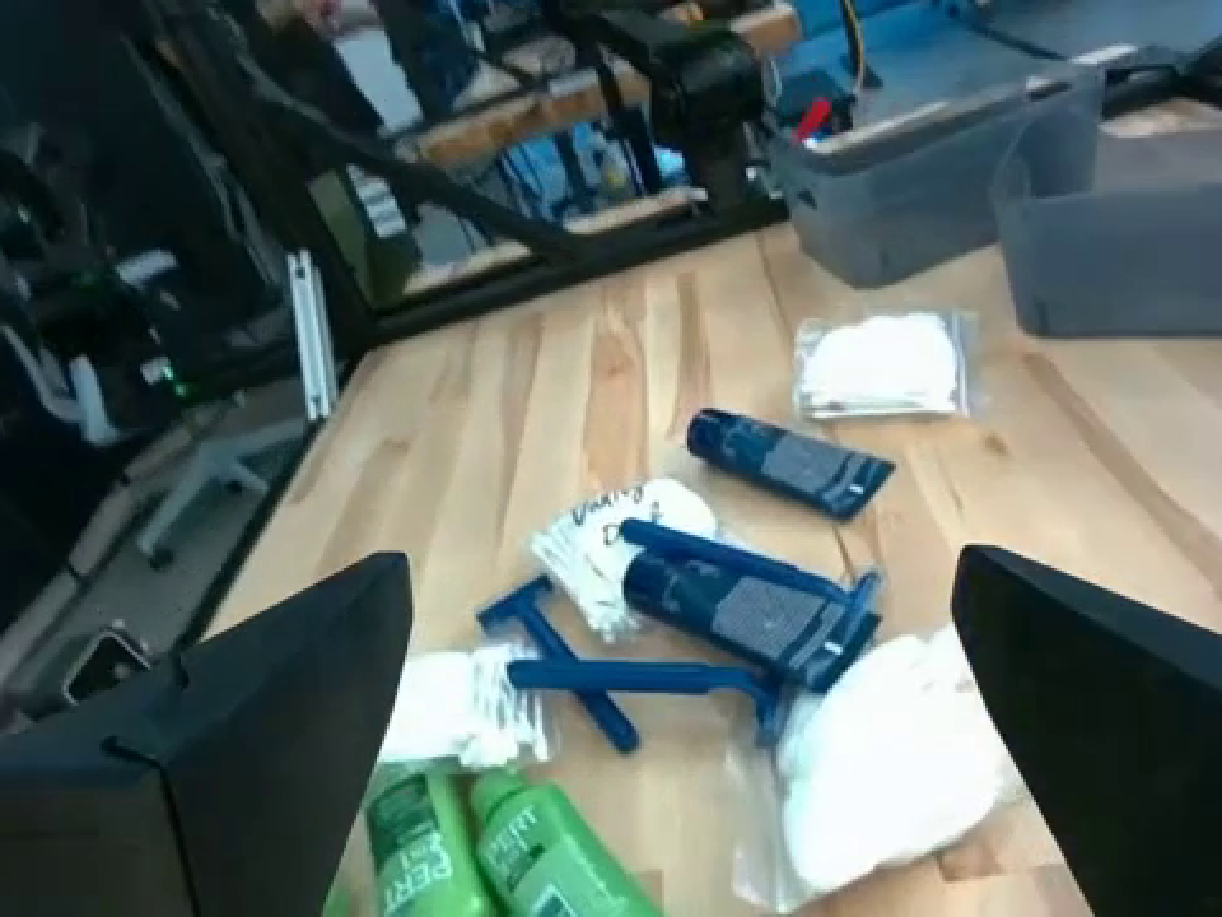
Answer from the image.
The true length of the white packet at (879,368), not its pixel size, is 4 in.
